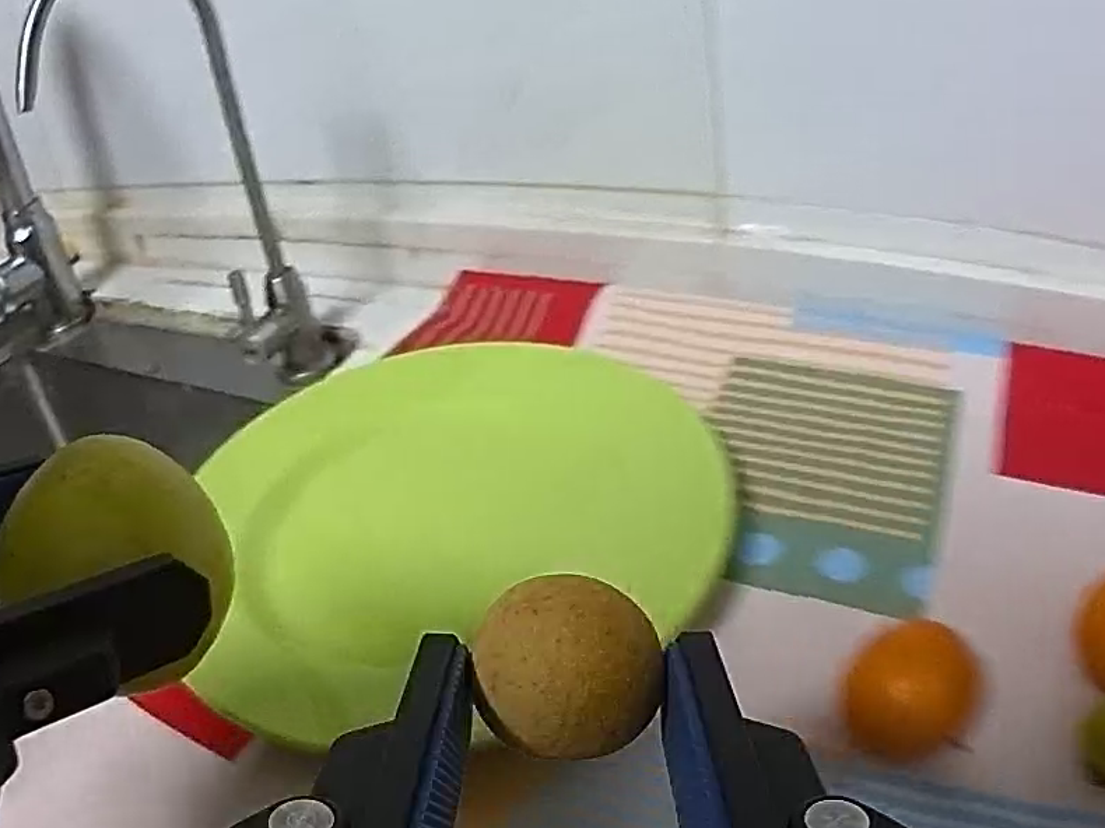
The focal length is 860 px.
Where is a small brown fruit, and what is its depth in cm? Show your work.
Pixel: (564, 646)
Endpoints: (474, 666), (662, 666)
Apparent span = 662 - 474 = 188 px
Actual span ≈ 2.6 cm
Distance from the camera = focal length · actual span / apparent span = 860 · 2.6 / 188 = 11.9 cm
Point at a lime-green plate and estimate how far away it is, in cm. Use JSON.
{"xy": [385, 501], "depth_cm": 33.9}
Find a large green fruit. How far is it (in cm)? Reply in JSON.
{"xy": [105, 501], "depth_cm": 14.0}
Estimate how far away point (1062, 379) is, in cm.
33.9
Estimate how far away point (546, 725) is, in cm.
10.9
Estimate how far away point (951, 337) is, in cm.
37.1
